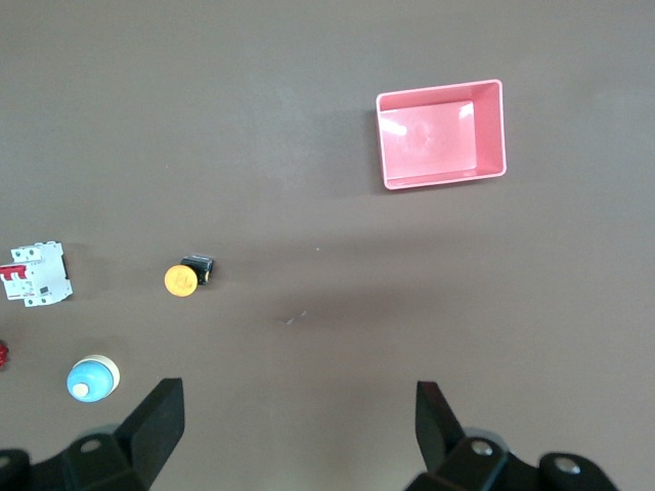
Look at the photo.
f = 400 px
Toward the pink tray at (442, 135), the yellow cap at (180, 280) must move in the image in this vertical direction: up.
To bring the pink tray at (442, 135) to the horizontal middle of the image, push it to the left.
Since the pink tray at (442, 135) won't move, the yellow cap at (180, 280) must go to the right in the image to meet it.
